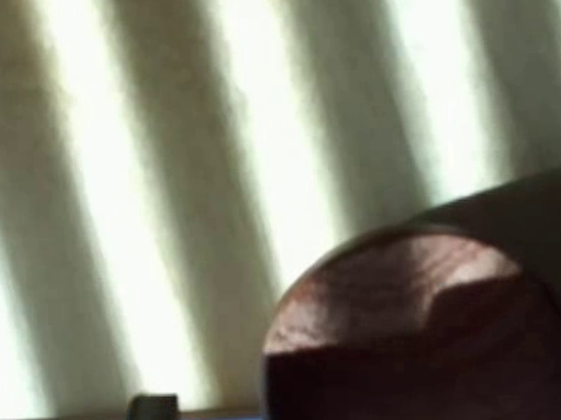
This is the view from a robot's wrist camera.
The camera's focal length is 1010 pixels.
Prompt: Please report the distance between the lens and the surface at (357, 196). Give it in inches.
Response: 7.2 in.

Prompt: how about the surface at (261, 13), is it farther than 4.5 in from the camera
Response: Yes.

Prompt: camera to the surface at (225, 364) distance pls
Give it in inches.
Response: 7.2 in.

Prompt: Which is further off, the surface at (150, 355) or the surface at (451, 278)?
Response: The surface at (150, 355).

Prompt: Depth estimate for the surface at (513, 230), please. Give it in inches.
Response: 7.2 in.

